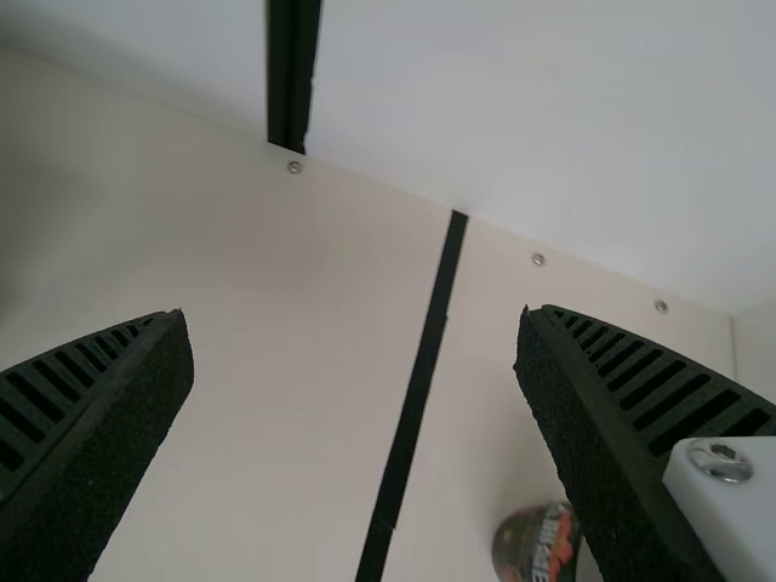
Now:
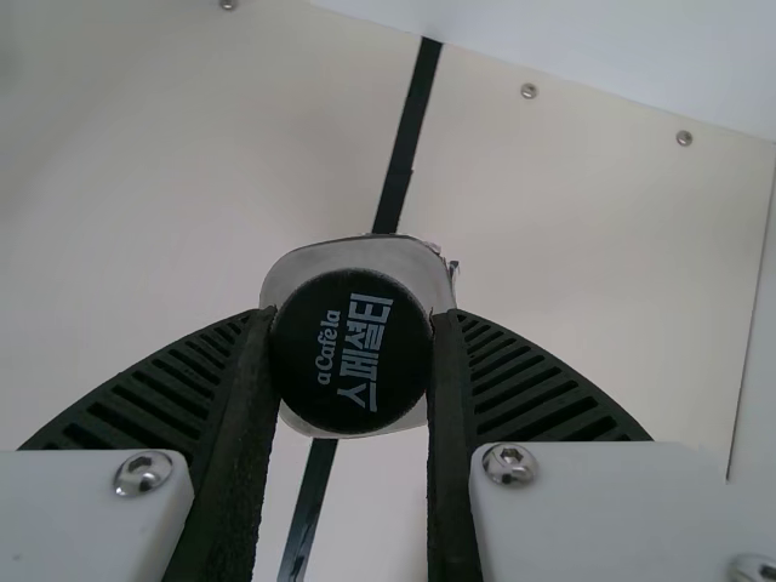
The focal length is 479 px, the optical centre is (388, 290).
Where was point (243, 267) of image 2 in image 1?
[292, 397]
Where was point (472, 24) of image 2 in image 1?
[497, 205]
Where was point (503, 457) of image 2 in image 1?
on the gripper
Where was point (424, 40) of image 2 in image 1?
[454, 213]
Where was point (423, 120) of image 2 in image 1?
[455, 276]
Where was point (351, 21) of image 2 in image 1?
[394, 192]
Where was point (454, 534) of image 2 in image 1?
on the gripper
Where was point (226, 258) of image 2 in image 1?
[276, 387]
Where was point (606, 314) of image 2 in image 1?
hidden
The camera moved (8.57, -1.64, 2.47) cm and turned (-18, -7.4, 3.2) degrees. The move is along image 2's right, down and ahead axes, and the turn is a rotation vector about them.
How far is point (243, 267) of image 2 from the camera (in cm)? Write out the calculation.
Match in image 1: (292, 397)
Lens distortion: small
With the camera's turn undone = (292, 397) rotated by (18, 7.4, -3.2) degrees = (359, 247)
Parallax in x = 359 - 243 = 116 px
Pixels from centre = 359 - 388 = -29 px
Depth = (focal length · move right - pixels from centre · move ahead) / parallax = (479 · 8.57 - (-29) · 2.47) / 116 = (4105.03 - (-71.63)) / 116 = 4176.66 / 116 = 36.0 cm
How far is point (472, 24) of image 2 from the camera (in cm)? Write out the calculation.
Match in image 1: (497, 205)
Lens distortion: small
With the camera's turn undone = (497, 205) rotated by (18, 7.4, -3.2) degrees = (572, 18)
Parallax in x = 572 - 472 = 100 px
Pixels from centre = 572 - 388 = 184 px
Depth = (focal length · move right - pixels from centre · move ahead) / parallax = (479 · 8.57 - 184 · 2.47) / 100 = (4105.03 - 454.48) / 100 = 3650.55 / 100 = 36.5 cm
